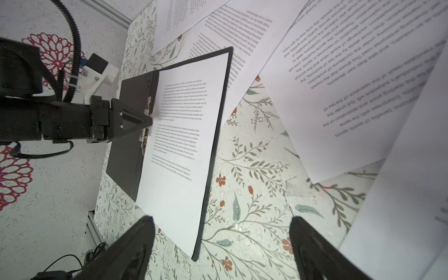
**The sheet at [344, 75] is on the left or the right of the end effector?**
Right!

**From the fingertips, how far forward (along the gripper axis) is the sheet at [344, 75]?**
Around 9.1 cm forward.

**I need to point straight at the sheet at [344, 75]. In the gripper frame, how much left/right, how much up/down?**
Shift 11.5 cm right and 7.0 cm up.

